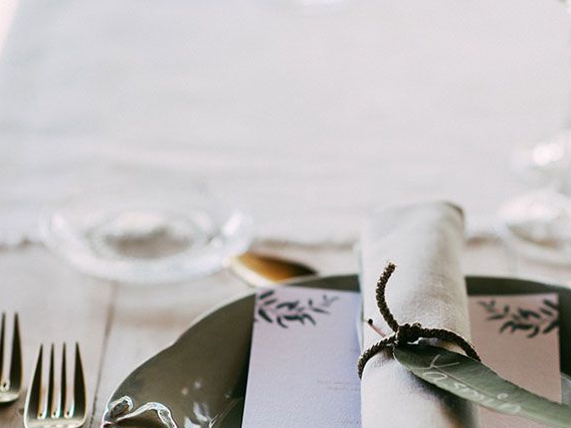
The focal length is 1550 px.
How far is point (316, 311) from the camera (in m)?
0.839
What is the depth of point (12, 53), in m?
1.186
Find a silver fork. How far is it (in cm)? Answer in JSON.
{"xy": [48, 426], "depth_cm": 78.9}
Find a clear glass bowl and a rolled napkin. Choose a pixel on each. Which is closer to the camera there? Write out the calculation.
Clear glass bowl: at (147, 229), depth: about 97.6 cm
Rolled napkin: at (412, 408), depth: about 69.8 cm
Comparison: 69.8 < 97.6
Closer: rolled napkin
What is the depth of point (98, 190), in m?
1.006
